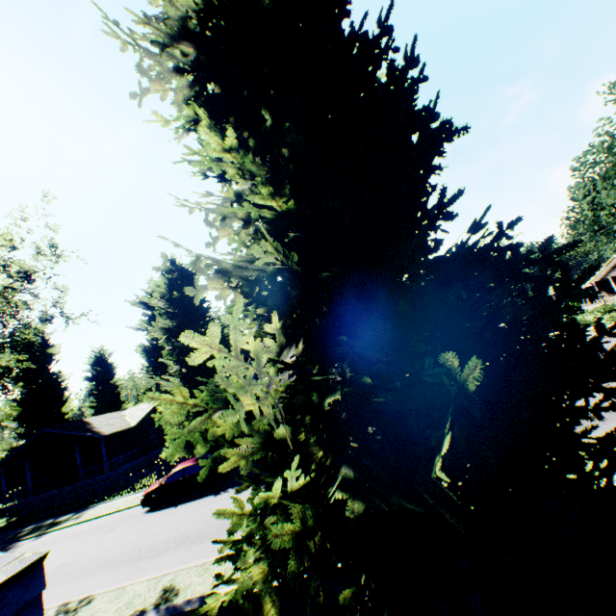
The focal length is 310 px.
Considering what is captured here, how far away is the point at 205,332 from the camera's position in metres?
23.5

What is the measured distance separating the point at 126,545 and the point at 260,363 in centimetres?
1429

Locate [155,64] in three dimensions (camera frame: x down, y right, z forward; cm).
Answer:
(-457, -286, 577)

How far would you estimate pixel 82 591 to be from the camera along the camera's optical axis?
9.88 m

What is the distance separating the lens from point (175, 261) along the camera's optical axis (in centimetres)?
2364

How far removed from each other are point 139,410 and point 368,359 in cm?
3921

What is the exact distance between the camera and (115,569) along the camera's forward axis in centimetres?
1069

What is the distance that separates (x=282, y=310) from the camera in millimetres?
4723

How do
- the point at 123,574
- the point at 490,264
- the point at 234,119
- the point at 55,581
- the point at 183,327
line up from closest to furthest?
1. the point at 490,264
2. the point at 234,119
3. the point at 123,574
4. the point at 55,581
5. the point at 183,327

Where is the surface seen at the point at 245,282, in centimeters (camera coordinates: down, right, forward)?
(-43, -103, 513)

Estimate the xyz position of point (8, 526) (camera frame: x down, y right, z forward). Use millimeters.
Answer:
(17032, -23423, 24062)

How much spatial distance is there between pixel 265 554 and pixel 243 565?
1.12 ft

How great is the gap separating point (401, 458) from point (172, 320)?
72.7 ft

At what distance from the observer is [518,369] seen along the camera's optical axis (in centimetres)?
322

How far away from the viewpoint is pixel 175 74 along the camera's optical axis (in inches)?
227

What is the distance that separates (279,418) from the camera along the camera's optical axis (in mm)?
3906

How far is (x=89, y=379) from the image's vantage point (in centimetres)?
4584

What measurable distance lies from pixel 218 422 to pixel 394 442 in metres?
2.35

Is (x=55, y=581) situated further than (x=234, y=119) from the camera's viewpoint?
Yes

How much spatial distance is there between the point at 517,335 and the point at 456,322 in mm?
651

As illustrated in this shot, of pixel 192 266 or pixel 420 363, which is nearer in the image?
pixel 420 363

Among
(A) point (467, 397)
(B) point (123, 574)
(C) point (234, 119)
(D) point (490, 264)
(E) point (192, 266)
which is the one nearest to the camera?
(A) point (467, 397)
